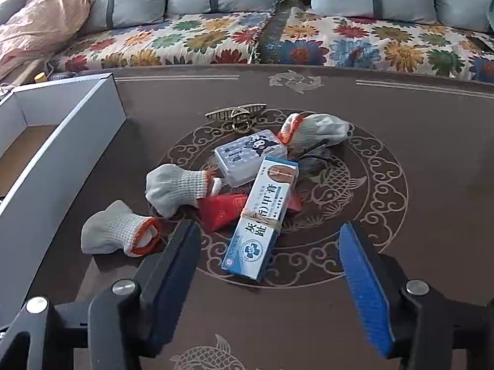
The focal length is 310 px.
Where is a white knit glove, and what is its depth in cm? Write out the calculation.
Position in the image: (171, 187)
Edge pixels: (147, 199), (209, 171)
Apparent size = √((209 - 147)² + (199 - 171)²) = 68 px
Physical size ≈ 8.7 cm
Depth = focal length · physical size / apparent size = 310 · 8.7 / 68 = 39.7 cm
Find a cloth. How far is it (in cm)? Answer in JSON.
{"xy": [112, 230], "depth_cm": 32.9}
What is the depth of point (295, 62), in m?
0.97
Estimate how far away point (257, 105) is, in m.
0.55
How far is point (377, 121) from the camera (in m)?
0.52
